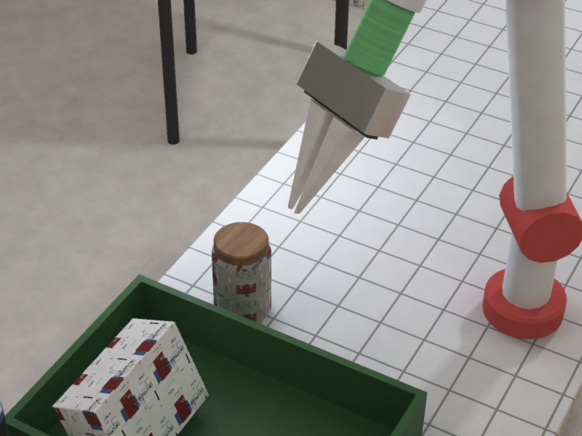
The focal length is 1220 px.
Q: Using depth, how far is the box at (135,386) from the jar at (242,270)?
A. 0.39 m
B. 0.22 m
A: B
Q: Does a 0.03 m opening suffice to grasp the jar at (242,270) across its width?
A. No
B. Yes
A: A
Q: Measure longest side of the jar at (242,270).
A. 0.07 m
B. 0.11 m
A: B
